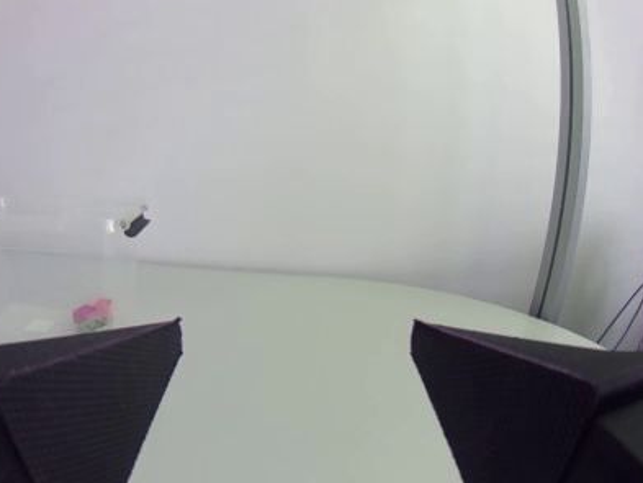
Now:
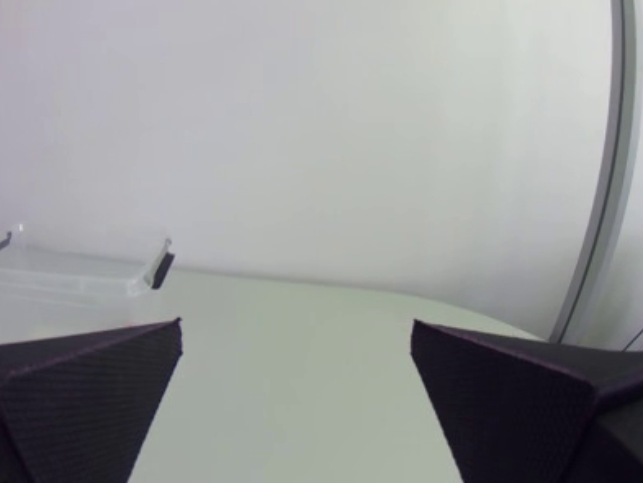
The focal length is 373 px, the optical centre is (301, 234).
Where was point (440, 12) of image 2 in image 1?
[399, 10]
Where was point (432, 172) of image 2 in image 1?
[397, 157]
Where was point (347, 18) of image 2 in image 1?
[313, 17]
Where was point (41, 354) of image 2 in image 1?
on the gripper
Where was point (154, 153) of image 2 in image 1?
[131, 144]
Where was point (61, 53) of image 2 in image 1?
[46, 51]
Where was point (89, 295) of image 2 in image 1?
[65, 231]
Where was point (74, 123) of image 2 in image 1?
[55, 117]
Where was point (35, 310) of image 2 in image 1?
[10, 257]
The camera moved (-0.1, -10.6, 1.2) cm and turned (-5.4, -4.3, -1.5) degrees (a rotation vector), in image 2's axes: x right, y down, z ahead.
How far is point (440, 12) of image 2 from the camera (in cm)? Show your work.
In image 1: (399, 10)
Lens distortion: too large to triangulate
Depth by eye: about 62.5 cm
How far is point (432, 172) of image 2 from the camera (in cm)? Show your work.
In image 1: (397, 157)
Lens distortion: too large to triangulate
Depth by eye: about 73.5 cm
